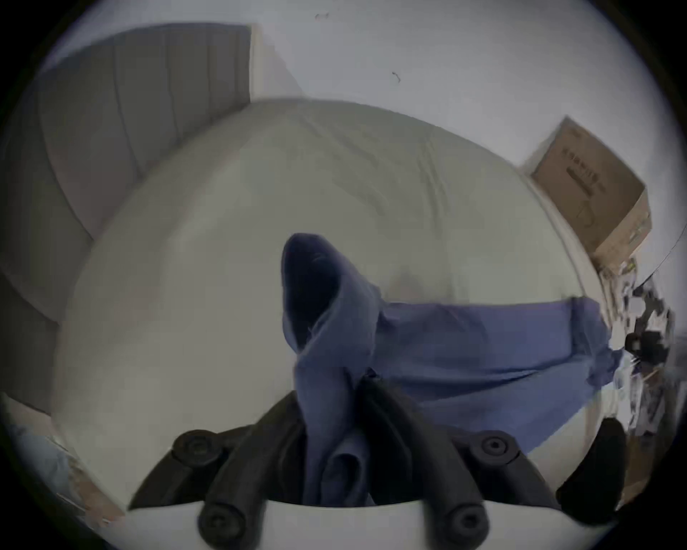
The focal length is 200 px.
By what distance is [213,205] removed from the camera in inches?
9.18

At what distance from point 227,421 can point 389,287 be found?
0.19 m

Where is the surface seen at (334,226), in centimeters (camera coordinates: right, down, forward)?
(-1.0, -5.5, 22.8)

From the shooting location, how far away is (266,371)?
0.14 m

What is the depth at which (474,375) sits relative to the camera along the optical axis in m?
0.18

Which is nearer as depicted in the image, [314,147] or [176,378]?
[176,378]

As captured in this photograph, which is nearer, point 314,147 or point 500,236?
point 500,236

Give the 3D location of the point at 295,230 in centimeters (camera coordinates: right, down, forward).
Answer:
(-5.3, -4.9, 22.0)

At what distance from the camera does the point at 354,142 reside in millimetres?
365

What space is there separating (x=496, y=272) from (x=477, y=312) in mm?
73

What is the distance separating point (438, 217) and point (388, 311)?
6.41 inches

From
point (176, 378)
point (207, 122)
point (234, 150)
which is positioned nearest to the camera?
point (176, 378)

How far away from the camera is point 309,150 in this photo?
1.072 ft

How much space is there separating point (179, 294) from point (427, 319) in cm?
25.7

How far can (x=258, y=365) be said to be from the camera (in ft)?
0.47

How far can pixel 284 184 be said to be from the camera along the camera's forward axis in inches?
10.34

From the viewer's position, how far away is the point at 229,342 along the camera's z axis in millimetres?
152

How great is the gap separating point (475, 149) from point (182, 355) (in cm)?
84.8

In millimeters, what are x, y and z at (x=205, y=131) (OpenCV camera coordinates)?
(-383, -398, 386)

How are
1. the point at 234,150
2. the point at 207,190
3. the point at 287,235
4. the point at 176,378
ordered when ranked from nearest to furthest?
the point at 176,378, the point at 287,235, the point at 207,190, the point at 234,150

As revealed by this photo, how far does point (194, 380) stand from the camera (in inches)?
5.12

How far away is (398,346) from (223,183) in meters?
0.33

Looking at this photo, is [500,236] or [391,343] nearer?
[391,343]
